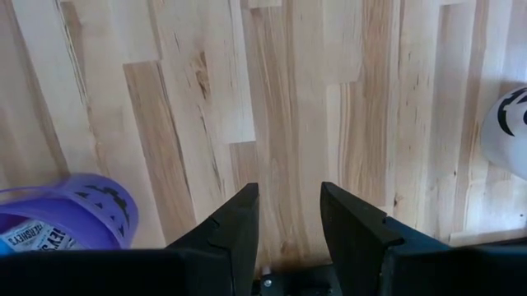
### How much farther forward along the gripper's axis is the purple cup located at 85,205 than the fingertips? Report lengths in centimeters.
11.2 cm

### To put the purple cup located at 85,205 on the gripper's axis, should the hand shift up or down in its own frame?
down

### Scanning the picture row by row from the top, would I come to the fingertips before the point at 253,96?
no

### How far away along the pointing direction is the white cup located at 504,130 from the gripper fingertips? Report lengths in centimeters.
20.4 cm

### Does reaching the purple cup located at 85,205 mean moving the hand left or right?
left

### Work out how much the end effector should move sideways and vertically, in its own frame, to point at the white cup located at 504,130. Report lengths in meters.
0.266 m right, 0.033 m down

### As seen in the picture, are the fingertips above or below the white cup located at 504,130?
below

